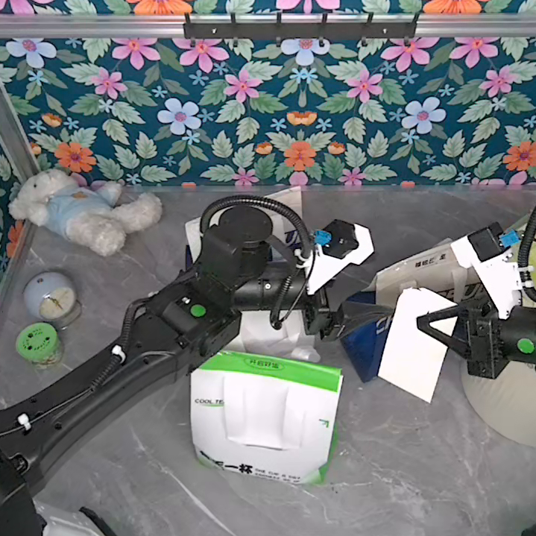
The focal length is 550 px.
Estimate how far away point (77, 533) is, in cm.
58.7
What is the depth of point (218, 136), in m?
1.159
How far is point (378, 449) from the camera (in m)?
0.870
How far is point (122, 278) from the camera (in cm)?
107.8
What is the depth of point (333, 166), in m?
1.223
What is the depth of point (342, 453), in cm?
86.7
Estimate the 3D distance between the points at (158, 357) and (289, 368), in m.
0.225
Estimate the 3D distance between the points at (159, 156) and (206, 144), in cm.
11.0
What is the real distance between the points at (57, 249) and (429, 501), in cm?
82.6
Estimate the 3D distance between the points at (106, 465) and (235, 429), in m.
0.253
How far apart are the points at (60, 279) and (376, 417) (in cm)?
60.2
